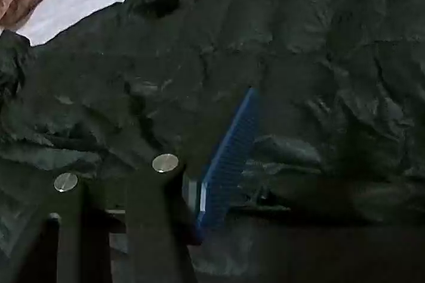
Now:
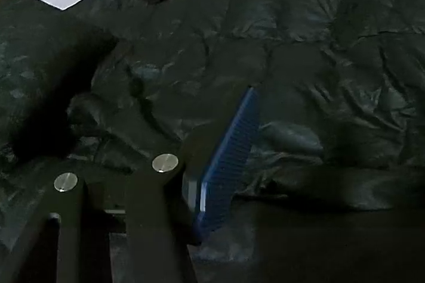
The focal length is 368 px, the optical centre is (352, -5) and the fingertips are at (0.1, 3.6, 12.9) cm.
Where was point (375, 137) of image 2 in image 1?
[374, 147]
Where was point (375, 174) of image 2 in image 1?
[374, 185]
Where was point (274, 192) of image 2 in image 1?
[274, 204]
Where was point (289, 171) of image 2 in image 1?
[288, 182]
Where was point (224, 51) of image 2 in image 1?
[221, 66]
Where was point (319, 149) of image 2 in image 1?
[317, 160]
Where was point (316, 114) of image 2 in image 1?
[313, 126]
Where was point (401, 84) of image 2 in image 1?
[397, 94]
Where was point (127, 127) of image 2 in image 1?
[127, 146]
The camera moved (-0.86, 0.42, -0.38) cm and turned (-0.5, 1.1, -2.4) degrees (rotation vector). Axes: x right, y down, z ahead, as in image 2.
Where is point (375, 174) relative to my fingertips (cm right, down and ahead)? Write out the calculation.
Same point in image 1: (374, 185)
Lens distortion: too large to triangulate
Depth by eye ~ 15.9 cm
Right of the camera ~ 1.1 cm
Down from the camera ~ 8.5 cm
From the fingertips = (right, down, depth) - fingertips = (1.1, 8.5, 15.9) - (0.1, 3.6, 12.9) = (1.0, 4.9, 3.0) cm
If I closed now, would that point be between the fingertips? no
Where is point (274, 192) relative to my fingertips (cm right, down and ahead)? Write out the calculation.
Same point in image 1: (274, 204)
Lens distortion: too large to triangulate
Depth by eye ~ 15.3 cm
Right of the camera ~ -3.7 cm
Down from the camera ~ 9.4 cm
From the fingertips = (right, down, depth) - fingertips = (-3.7, 9.4, 15.3) - (0.1, 3.6, 12.9) = (-3.8, 5.8, 2.4) cm
If I closed now, would that point be between the fingertips? no
